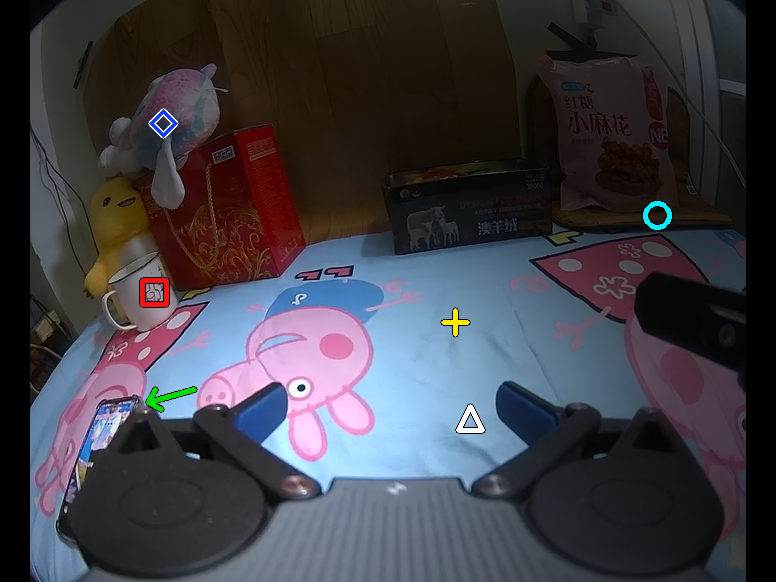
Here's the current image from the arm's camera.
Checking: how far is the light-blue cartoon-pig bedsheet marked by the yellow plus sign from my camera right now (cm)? 26.5
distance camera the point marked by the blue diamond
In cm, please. 28.7
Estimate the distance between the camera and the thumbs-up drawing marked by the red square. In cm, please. 35.5
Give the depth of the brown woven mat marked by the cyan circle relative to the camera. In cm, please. 34.6
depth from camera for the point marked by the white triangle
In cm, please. 18.8
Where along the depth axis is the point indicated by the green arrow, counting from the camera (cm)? 24.3
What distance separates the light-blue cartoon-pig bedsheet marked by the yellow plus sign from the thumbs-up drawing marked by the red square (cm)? 37.8
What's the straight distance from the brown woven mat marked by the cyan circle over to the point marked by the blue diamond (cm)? 65.7
